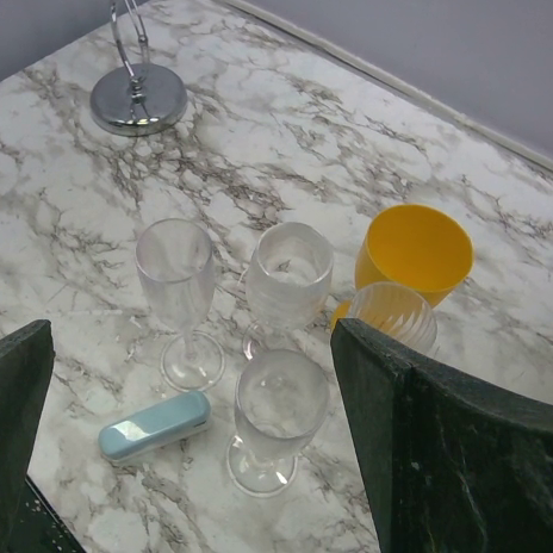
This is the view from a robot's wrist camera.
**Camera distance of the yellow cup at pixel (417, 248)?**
~399 mm

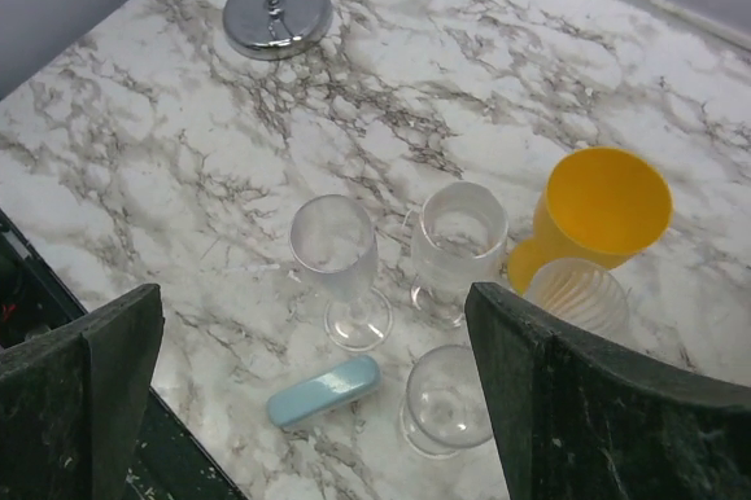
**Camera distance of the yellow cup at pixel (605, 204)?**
~381 mm

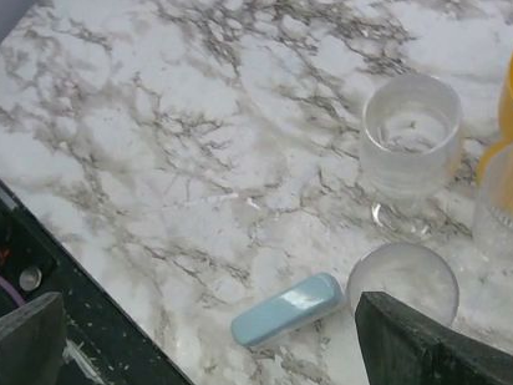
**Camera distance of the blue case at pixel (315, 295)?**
~415 mm

